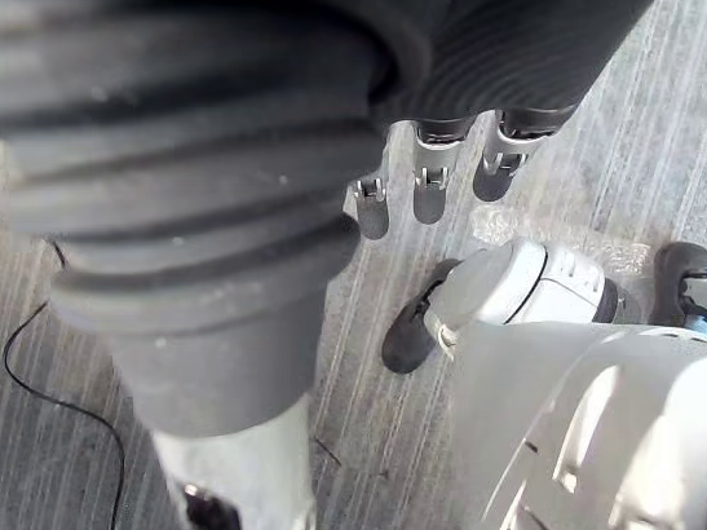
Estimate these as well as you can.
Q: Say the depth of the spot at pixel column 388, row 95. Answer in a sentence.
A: The camera's distance to the spot at pixel column 388, row 95 comes out to 0.071 m.
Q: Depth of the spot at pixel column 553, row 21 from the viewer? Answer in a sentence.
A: The distance from the camera to the spot at pixel column 553, row 21 is 0.078 m.
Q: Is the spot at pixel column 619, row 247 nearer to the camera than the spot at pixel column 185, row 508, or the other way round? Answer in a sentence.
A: When the spot at pixel column 185, row 508 and the spot at pixel column 619, row 247 are compared by distance to the camera, the closer is the spot at pixel column 185, row 508.
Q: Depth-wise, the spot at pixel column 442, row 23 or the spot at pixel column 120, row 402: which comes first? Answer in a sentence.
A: For the spot at pixel column 442, row 23 versus the spot at pixel column 120, row 402, closer to the camera is the spot at pixel column 442, row 23.
